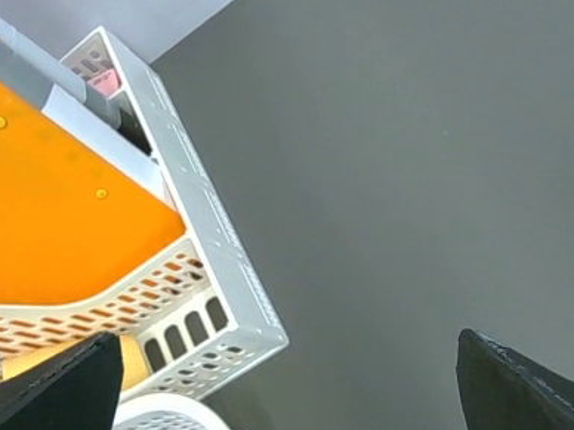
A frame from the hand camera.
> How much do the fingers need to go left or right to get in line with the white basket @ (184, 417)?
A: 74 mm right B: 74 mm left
B
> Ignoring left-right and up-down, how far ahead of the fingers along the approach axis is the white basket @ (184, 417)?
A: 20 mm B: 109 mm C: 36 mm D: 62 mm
B
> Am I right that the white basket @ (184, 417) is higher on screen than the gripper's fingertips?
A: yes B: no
B
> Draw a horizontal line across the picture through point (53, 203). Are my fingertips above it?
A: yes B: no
B
